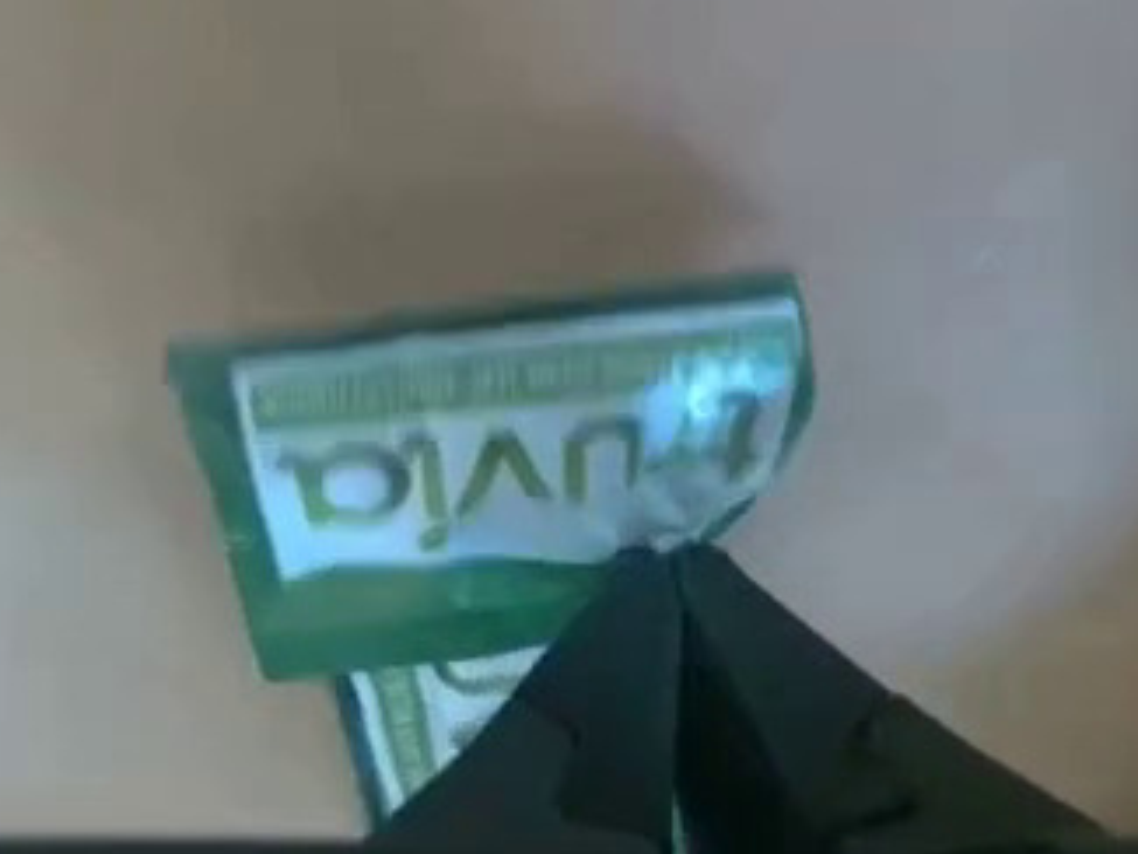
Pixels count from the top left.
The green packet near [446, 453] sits 93mm from the camera.
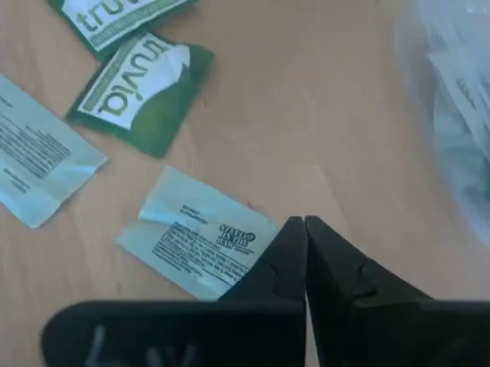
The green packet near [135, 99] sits 132mm from the camera.
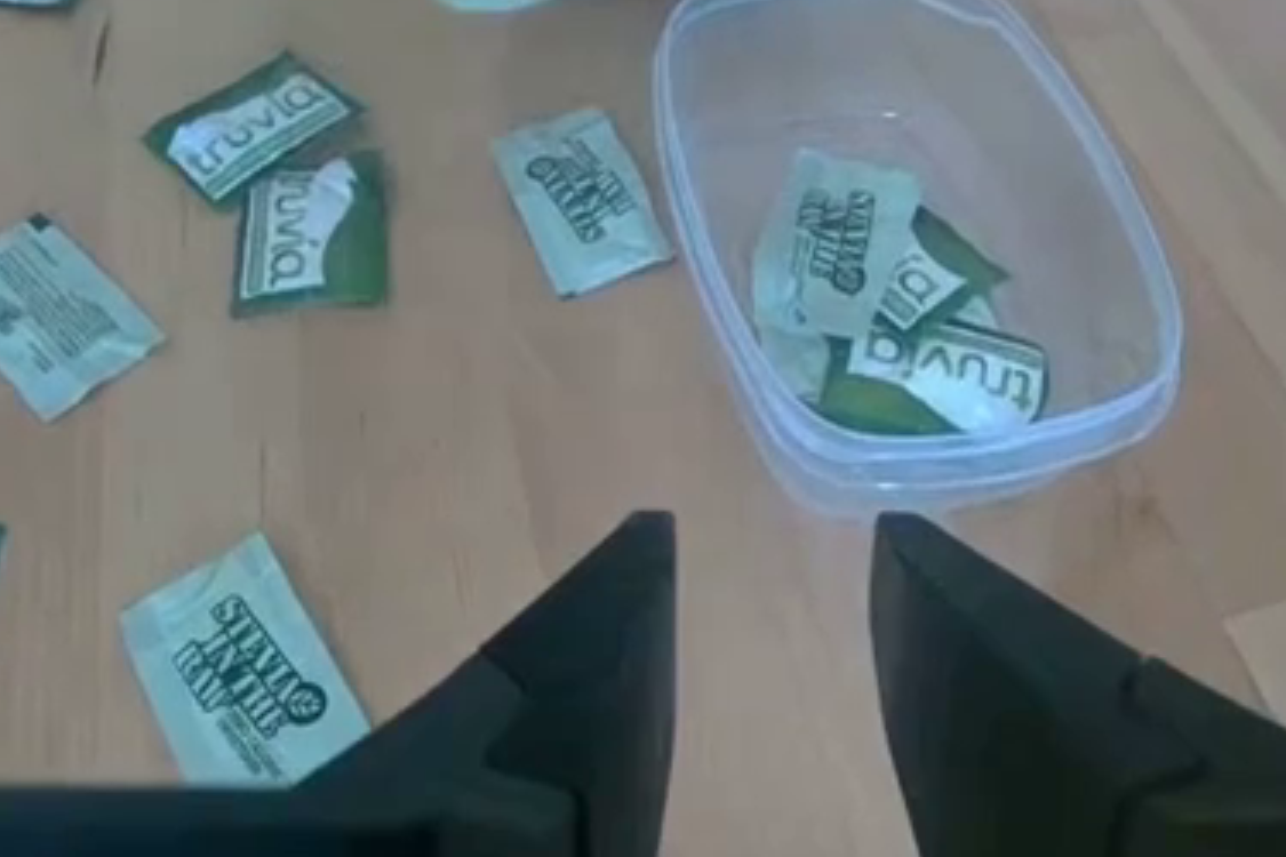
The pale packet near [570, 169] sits 306mm from the camera.
